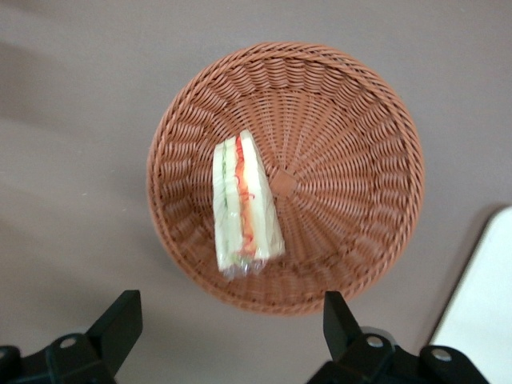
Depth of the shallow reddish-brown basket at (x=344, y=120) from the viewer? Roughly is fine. ~35 centimeters
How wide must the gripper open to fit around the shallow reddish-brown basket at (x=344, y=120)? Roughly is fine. ~29 centimeters
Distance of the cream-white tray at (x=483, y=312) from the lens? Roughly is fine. ~41 centimeters
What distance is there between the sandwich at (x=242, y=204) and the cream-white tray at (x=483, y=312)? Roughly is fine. ~36 centimeters
